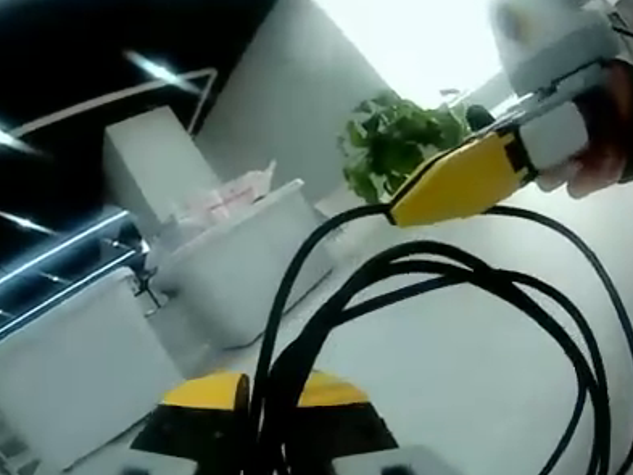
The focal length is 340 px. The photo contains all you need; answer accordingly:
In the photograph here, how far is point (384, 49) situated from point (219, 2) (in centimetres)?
145.3

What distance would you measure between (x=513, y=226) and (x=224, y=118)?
376.9 cm

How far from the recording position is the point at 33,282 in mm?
3878

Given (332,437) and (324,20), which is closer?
(332,437)

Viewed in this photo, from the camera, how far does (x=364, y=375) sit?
0.317 metres

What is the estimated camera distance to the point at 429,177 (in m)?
0.129

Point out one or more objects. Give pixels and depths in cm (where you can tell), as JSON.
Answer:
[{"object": "black data cable", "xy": [432, 256]}, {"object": "green plant", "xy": [392, 136], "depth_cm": 86.2}]

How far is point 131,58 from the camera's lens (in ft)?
7.482

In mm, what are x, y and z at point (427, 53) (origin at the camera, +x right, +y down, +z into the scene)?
(853, -1291, 2118)

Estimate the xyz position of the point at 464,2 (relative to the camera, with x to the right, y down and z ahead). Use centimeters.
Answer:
(108.5, -153.6, 174.6)

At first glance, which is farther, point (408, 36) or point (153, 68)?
point (153, 68)

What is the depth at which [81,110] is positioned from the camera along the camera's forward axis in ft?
7.131

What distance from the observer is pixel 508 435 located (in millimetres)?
144

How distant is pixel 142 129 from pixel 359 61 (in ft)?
6.806

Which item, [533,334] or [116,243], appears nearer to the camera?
[533,334]

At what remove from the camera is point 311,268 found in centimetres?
82.2

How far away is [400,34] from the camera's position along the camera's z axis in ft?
7.045

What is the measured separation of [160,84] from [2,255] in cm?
329.1
